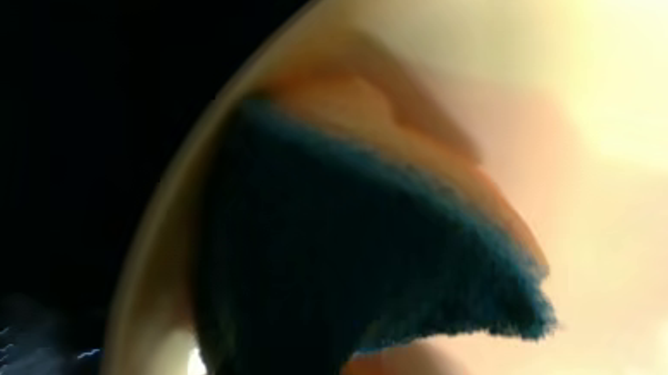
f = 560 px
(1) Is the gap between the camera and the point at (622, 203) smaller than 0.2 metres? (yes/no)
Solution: yes
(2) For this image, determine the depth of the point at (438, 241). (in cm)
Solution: ~9.8 centimetres
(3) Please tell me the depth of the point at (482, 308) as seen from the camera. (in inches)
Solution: ~4.2 inches
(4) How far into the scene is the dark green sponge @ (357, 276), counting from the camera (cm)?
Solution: ~8.8 centimetres
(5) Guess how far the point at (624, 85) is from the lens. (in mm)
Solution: ~109 millimetres
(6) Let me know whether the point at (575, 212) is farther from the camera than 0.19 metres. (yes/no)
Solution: no
